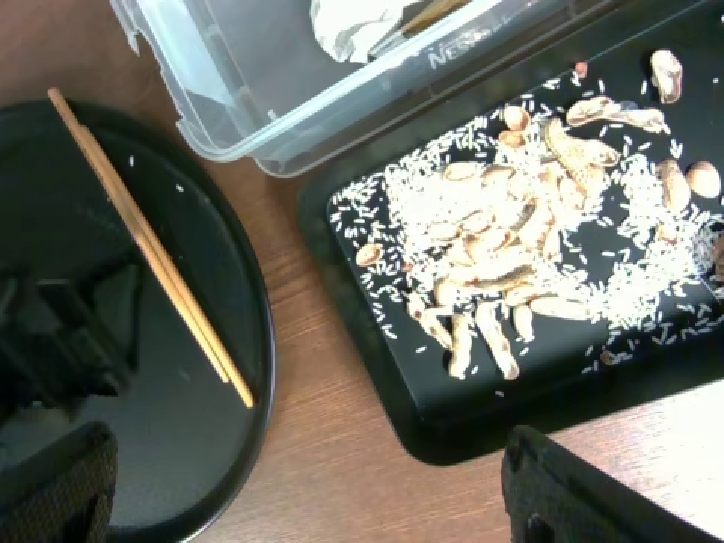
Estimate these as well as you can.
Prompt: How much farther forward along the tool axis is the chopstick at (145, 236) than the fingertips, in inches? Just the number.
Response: 10

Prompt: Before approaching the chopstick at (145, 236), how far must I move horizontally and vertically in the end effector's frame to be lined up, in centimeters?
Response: left 12, then down 5

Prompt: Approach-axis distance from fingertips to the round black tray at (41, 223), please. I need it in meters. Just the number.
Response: 0.30

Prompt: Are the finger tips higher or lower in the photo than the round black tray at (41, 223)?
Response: lower

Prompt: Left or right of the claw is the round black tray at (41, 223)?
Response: left

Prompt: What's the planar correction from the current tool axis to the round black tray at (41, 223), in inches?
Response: left 8, then down 2

